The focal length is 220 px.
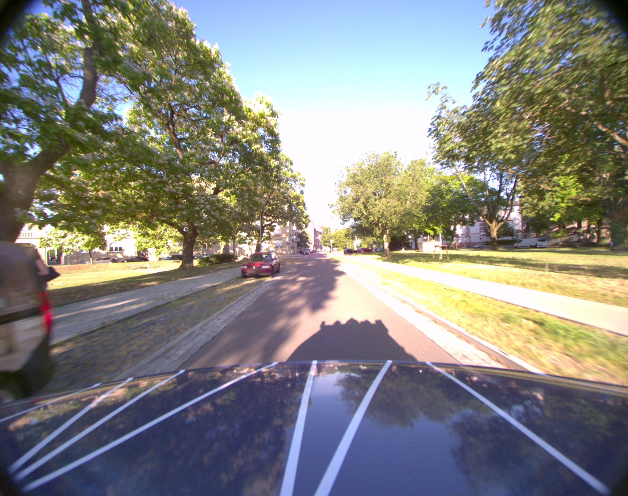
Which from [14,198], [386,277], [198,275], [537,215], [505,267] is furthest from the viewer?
[537,215]

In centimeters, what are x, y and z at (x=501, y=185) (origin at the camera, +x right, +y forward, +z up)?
(2383, 2826, 826)

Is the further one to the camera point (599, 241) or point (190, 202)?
point (599, 241)

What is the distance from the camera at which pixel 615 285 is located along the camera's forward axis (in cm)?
583

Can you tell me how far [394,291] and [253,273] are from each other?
717cm

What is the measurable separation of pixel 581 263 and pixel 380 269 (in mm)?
10085

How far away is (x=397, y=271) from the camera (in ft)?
41.7

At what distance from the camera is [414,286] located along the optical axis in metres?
8.34

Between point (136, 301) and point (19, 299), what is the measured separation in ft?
20.4

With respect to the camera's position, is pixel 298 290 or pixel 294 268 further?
pixel 294 268

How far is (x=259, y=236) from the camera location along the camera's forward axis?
34547 mm

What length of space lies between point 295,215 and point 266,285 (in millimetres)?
22678

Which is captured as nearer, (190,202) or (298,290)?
(298,290)

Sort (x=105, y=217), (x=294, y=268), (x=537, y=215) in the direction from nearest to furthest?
1. (x=105, y=217)
2. (x=294, y=268)
3. (x=537, y=215)

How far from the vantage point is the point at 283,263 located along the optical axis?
88.6 ft

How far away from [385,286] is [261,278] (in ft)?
24.4

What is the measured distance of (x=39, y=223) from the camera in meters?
6.16

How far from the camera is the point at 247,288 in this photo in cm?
975

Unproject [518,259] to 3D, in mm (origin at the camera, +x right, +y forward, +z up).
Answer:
(14569, 15776, -648)

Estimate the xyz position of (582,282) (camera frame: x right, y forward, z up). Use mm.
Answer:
(7977, 6588, -951)

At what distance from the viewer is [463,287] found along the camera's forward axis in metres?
7.64

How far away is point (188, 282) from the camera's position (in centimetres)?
1149

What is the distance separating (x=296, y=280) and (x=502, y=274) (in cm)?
923
